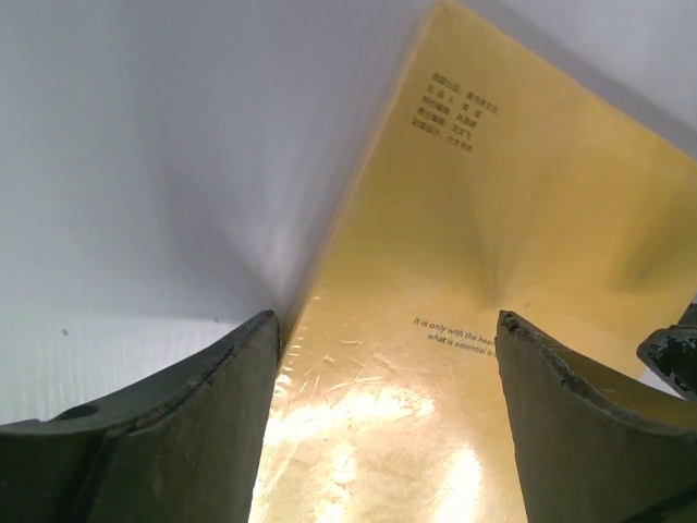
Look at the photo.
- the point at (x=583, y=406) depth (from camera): 8 cm.
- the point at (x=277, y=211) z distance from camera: 14 cm.
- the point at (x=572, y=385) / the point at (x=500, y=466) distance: 11 cm.
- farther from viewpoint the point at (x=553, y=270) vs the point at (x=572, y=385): The point at (x=553, y=270).
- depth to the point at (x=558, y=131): 13 cm.
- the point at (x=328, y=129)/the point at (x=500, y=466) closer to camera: The point at (x=328, y=129).
